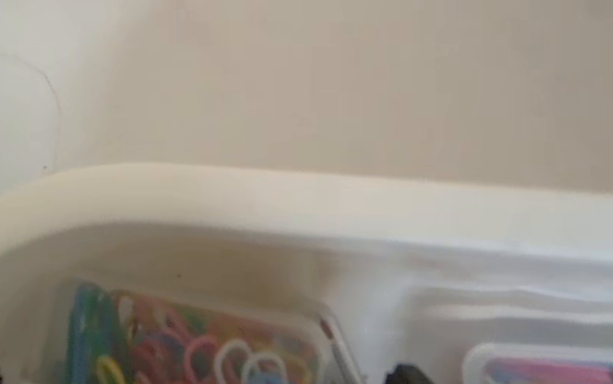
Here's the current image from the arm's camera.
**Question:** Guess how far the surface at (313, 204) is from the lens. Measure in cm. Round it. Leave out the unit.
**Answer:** 7

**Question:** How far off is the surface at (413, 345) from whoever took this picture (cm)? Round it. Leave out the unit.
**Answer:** 14

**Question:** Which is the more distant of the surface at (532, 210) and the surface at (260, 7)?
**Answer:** surface at (260, 7)

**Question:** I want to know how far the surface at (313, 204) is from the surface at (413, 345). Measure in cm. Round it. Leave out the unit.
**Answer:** 8

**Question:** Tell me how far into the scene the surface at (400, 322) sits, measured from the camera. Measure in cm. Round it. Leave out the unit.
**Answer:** 14

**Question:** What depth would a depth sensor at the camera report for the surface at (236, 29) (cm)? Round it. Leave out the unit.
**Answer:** 14

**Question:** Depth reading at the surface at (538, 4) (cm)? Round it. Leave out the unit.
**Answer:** 15

